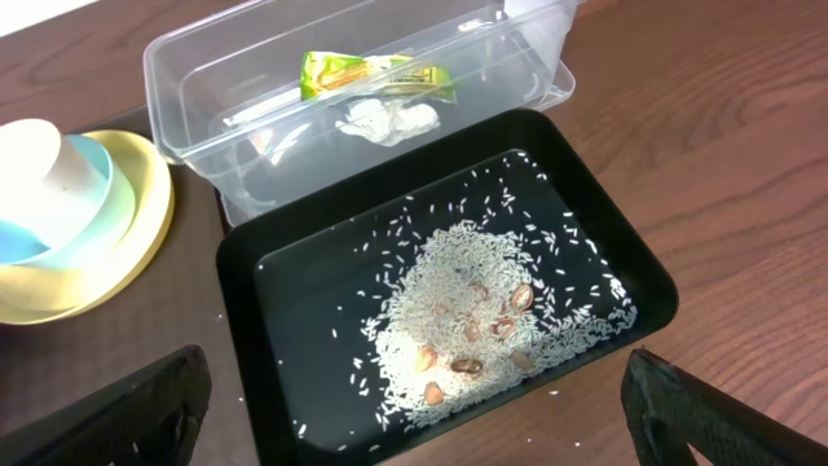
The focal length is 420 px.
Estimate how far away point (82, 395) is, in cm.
30.5
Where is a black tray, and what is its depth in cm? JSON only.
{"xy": [291, 269], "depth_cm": 32.8}
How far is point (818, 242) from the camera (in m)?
0.286
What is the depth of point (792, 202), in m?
0.300
